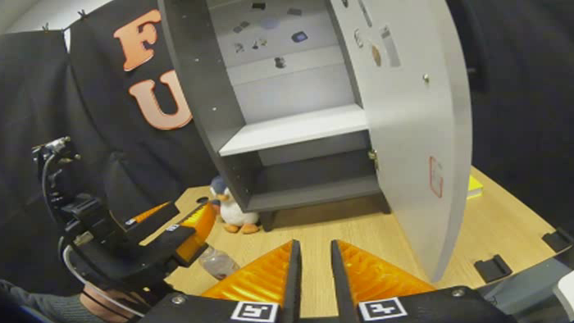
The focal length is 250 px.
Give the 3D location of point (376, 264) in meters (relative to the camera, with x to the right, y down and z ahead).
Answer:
(0.044, 0.059, 0.109)

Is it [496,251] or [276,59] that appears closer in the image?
[496,251]

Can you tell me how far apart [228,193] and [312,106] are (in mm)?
462

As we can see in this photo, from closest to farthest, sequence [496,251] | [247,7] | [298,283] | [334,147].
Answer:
1. [298,283]
2. [496,251]
3. [247,7]
4. [334,147]

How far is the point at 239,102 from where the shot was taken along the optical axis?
2.931ft

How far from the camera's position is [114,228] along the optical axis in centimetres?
20.3

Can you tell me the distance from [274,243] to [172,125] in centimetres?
70.1

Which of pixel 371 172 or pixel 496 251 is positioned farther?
pixel 371 172

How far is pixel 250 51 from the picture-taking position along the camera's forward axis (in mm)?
794

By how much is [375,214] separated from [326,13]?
30.68 inches

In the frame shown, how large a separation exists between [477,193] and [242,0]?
3.463 ft

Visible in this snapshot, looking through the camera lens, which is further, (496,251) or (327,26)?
(327,26)

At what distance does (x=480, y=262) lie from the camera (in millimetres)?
368

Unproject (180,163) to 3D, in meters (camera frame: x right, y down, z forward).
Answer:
(-0.499, 0.012, 1.086)

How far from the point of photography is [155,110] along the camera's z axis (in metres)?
0.93

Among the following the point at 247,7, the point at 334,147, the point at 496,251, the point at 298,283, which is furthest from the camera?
the point at 334,147

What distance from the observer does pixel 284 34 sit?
76.2 cm

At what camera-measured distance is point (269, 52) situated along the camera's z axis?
796 millimetres

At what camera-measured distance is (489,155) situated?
874 millimetres

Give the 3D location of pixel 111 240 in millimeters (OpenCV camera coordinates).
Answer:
(-192, 96, 196)

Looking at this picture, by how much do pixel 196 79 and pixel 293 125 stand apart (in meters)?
0.32

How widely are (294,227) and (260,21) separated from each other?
79.5 centimetres

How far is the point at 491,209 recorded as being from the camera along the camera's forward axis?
0.48 m
